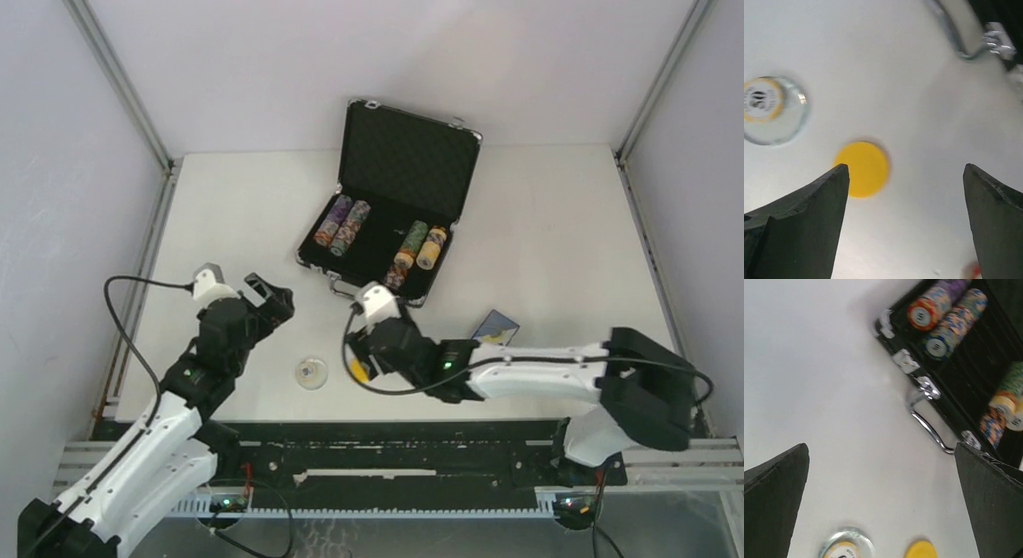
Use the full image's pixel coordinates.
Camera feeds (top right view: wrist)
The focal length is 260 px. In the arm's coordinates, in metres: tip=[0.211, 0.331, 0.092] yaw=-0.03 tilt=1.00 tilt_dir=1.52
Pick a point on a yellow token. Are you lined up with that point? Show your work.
Yellow token: at (862, 168)
Going straight down, the gripper lands at: (903, 168)
Error right in the image ≈ -0.036 m
Error up in the image ≈ 0.000 m
Image right, in the arm's axes = (cos(yaw), sin(yaw)) = (cos(-0.03), sin(-0.03)) = (1.000, -0.030)
Image up, in the arm's axes = (-sin(yaw), cos(yaw)) = (0.030, 1.000)
Move = error right × image right + error up × image up = -0.036 × (1.000, -0.030) + 0.000 × (0.030, 1.000) = (-0.036, 0.001) m
New position = tip + move = (0.211, 0.331) + (-0.036, 0.001) = (0.175, 0.332) m
Length of the move = √((-0.036)² + 0.001²) = 0.036 m
Lined up (within 0.02 m)? 0.036 ≥ 0.02, so no
